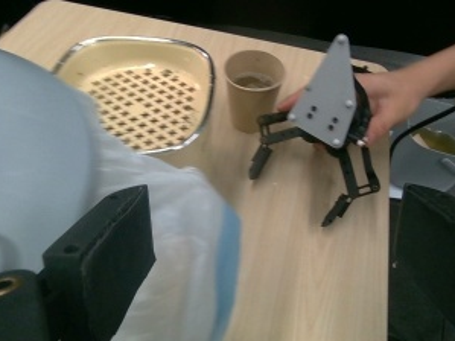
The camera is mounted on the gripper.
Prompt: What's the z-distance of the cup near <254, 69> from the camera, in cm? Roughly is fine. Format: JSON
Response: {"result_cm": 41}

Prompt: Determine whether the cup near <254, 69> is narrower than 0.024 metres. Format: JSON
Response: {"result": false}

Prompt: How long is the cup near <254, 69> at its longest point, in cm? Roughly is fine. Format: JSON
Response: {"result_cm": 10}

